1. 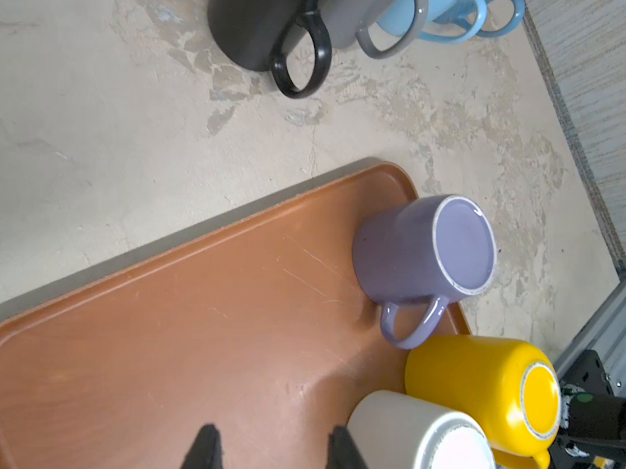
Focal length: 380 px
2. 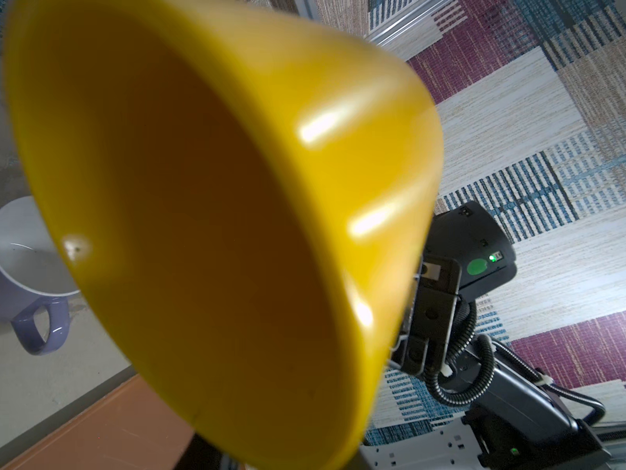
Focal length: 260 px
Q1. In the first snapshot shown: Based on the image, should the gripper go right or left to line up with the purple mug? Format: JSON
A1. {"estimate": "right"}

